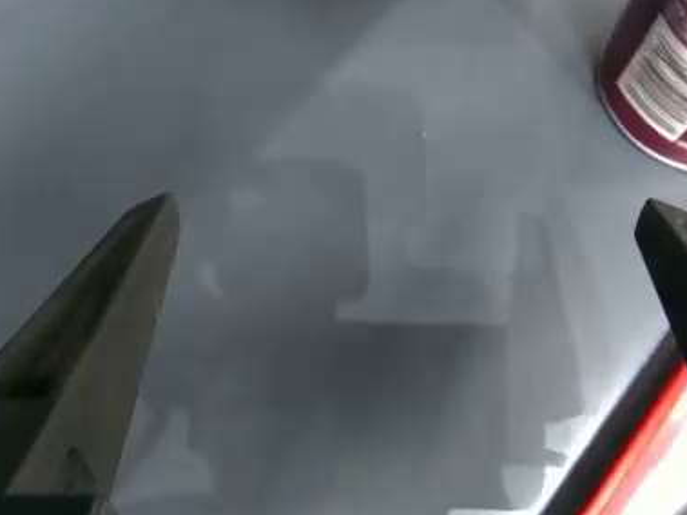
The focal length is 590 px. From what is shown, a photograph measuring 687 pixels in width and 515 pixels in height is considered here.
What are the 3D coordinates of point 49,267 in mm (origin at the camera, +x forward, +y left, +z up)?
(195, 95, -3)

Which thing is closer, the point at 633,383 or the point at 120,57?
the point at 633,383

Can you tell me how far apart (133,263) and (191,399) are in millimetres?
86

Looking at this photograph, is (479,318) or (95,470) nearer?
(95,470)

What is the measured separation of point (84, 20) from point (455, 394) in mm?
187

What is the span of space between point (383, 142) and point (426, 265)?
44mm

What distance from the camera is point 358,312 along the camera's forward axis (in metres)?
0.179

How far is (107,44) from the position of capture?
21.6 cm

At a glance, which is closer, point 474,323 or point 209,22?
point 474,323

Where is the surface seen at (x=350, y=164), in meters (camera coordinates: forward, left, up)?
(0.193, -0.002, 0.030)

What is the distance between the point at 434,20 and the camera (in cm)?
20.4

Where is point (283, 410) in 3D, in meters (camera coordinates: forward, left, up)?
(0.174, 0.017, -0.044)

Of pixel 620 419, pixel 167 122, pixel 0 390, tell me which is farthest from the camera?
pixel 167 122

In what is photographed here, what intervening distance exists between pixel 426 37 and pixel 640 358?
12.4 cm

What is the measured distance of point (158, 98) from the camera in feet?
0.683

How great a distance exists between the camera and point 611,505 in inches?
6.24

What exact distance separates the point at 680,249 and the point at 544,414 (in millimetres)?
74

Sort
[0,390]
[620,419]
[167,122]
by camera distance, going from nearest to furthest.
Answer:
1. [0,390]
2. [620,419]
3. [167,122]

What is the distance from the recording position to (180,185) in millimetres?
198

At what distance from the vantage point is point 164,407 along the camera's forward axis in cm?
17.8

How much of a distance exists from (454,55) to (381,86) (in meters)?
0.027

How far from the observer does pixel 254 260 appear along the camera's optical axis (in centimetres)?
18.8

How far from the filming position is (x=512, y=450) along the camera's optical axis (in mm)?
164
